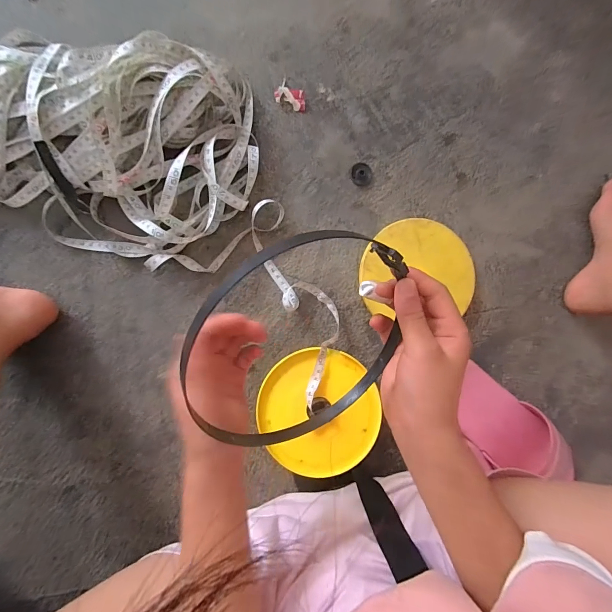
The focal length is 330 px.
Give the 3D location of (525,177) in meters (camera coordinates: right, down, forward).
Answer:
(0.303, -0.178, 0.450)

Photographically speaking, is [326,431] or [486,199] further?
[486,199]

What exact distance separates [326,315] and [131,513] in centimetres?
34.0

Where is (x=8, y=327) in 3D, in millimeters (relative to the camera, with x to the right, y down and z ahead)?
(-299, 21, 330)

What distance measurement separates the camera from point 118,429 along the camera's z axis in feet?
1.326

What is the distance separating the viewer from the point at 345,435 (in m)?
0.394

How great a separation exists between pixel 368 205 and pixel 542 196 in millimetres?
247

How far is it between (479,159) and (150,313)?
47.5 cm

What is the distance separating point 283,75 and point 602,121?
0.449 m

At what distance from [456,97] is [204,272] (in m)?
0.398

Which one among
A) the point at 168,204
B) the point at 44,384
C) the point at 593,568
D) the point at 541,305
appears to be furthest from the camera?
the point at 541,305

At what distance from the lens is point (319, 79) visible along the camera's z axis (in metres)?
0.417

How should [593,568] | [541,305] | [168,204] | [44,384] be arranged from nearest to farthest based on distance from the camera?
1. [593,568]
2. [168,204]
3. [44,384]
4. [541,305]

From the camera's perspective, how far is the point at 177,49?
34.6 centimetres

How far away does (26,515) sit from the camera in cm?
38.4

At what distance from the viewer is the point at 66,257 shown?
1.276ft

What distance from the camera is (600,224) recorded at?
42.7cm

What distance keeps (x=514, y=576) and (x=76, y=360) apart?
456 millimetres

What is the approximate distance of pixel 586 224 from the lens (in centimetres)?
44.6

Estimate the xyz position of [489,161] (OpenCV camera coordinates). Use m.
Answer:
(0.248, -0.195, 0.442)

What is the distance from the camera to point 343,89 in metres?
0.422

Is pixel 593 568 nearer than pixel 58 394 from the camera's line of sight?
Yes
